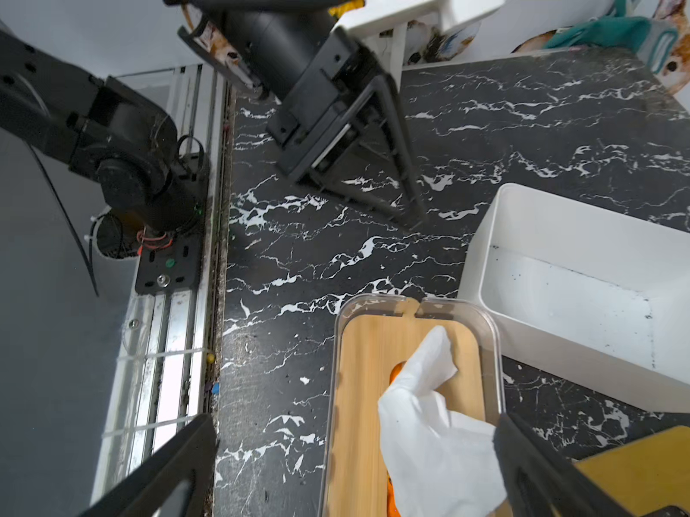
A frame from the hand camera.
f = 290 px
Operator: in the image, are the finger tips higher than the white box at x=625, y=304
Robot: no
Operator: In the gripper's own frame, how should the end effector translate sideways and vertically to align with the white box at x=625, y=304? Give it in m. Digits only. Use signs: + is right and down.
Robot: 0.301, 0.097
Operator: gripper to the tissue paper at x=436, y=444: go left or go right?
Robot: right
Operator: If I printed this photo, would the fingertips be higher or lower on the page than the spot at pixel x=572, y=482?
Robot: higher
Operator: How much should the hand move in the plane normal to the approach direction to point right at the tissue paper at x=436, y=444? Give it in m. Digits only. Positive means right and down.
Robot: 0.043, 0.067
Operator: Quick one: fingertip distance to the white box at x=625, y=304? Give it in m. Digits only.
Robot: 0.380
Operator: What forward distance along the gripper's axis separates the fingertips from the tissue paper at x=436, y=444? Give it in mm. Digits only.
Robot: 38
